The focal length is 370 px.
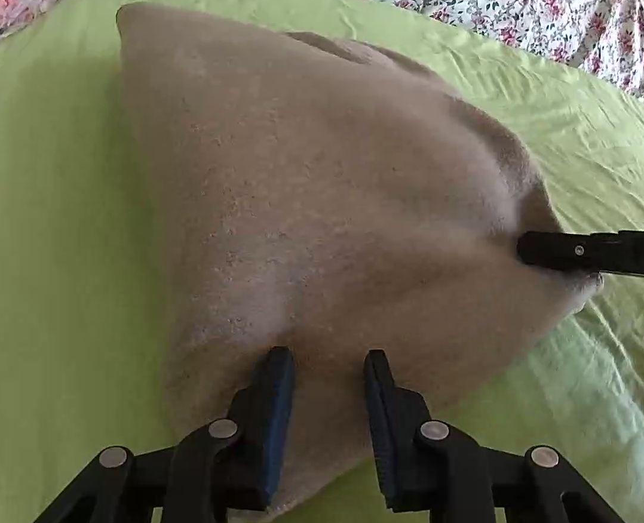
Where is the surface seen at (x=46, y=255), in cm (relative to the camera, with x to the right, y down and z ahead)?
(-13.5, -0.3, 14.4)

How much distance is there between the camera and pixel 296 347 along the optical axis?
12.3 centimetres

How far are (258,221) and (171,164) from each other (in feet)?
0.142

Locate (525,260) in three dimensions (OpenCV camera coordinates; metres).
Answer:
(0.111, -0.001, 0.179)

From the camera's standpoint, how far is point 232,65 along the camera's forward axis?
0.500 ft

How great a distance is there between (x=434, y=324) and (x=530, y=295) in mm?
66

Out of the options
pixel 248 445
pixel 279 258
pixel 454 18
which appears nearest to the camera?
pixel 248 445

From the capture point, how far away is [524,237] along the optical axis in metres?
0.182

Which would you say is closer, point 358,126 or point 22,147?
point 358,126

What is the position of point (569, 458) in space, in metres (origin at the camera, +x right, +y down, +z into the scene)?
(0.118, 0.094, 0.128)

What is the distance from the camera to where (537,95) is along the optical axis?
0.393m

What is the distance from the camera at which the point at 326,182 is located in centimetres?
14.2

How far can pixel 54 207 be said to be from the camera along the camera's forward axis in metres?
0.161

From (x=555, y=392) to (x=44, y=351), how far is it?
238 millimetres

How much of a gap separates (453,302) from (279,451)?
0.101 metres

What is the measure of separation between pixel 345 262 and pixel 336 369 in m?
0.039

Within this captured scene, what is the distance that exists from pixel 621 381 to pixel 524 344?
3.96 inches

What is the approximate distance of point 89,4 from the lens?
0.296 m

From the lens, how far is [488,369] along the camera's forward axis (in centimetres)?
14.3

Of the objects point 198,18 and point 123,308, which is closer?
point 123,308

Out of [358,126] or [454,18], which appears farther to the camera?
[454,18]

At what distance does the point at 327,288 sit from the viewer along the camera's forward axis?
0.132 m

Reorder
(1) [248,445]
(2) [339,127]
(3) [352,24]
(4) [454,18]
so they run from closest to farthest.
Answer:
(1) [248,445] → (2) [339,127] → (3) [352,24] → (4) [454,18]
